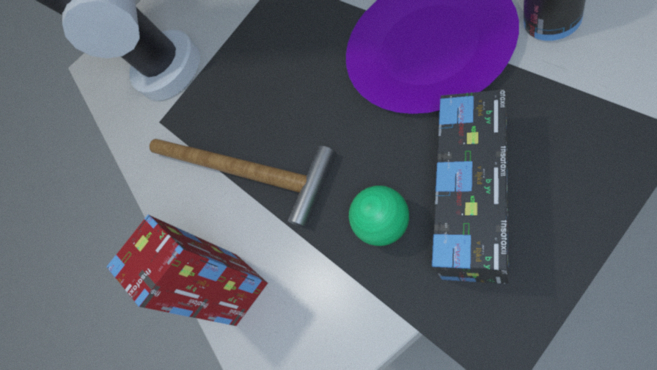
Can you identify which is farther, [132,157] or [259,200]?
[132,157]

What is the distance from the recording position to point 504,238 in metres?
0.43

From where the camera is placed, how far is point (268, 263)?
1.955ft

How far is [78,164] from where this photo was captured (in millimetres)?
2084

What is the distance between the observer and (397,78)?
2.056ft

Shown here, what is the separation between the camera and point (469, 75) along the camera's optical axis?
22.78 inches

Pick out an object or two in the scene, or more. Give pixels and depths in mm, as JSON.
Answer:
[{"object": "hammer", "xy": [262, 173], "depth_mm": 624}, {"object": "box", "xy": [185, 274], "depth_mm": 457}, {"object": "ball", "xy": [379, 215], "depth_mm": 489}]

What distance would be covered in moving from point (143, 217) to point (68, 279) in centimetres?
40.6

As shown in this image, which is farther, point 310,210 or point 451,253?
point 310,210

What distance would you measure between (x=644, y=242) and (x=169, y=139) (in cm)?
115.8

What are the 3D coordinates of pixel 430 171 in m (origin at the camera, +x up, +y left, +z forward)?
(0.017, -0.128, 0.559)

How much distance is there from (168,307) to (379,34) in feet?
1.55

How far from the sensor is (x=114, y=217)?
186.4cm

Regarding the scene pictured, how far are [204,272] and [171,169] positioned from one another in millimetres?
306

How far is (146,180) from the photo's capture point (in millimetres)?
741

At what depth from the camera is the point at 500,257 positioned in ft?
1.39

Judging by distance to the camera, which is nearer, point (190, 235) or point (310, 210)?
point (190, 235)

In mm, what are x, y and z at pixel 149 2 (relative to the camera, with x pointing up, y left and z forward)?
(385, 378, 941)
